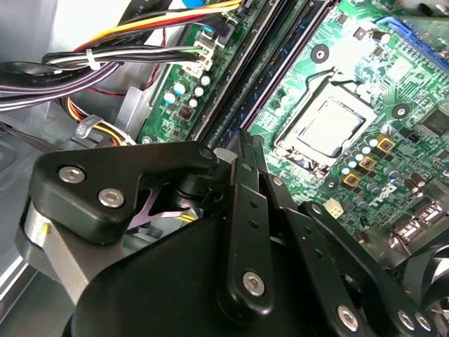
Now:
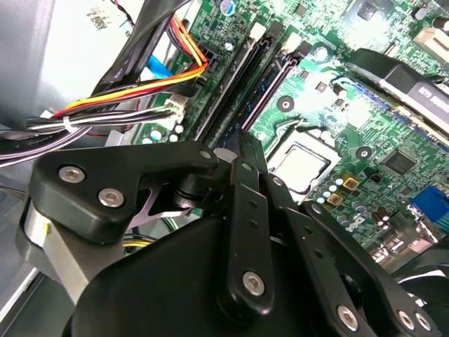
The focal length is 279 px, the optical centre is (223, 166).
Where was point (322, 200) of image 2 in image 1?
[354, 164]
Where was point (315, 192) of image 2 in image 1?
[345, 156]
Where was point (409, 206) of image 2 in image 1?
[445, 172]
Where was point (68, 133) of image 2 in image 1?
[90, 71]
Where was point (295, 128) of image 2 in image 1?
[329, 82]
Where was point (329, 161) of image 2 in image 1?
[364, 120]
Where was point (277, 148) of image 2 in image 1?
[308, 105]
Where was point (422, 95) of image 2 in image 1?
out of view
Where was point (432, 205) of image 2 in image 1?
out of view
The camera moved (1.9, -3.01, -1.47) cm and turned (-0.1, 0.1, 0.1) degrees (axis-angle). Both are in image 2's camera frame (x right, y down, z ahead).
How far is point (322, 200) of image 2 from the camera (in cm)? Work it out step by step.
Match in image 1: (354, 164)
Lens distortion: small
Without the rotation = (354, 164) rotated by (0.1, -0.1, -0.1) degrees = (353, 163)
Shift in y = 163 − 200 = -37 px
Pixels from centre = 163 − 166 = -3 px
Depth = (focal length × move down − pixels from centre × move ahead) / shift = (279 × (-3.01) − (-3) × (-1.47)) / (-37) = (-839.79 − 4.41) / (-37) = -844.2 / (-37) = 22.8 cm
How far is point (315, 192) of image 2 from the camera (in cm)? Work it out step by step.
Match in image 1: (345, 156)
Lens distortion: small
Without the rotation = (345, 156) rotated by (0.1, -0.1, -0.1) degrees = (344, 155)
Shift in y = 155 − 192 = -37 px
Pixels from centre = 155 − 166 = -11 px
Depth = (focal length × move down − pixels from centre × move ahead) / shift = (279 × (-3.01) − (-11) × (-1.47)) / (-37) = (-839.79 − 16.17) / (-37) = -855.96 / (-37) = 23.1 cm
